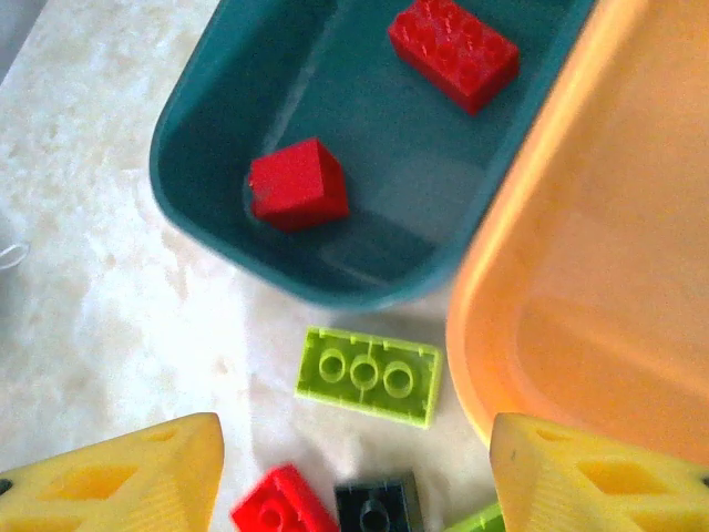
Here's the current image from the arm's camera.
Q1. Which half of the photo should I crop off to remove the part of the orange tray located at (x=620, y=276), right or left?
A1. Right.

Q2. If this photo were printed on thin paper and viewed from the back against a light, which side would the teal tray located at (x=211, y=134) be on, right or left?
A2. Right.

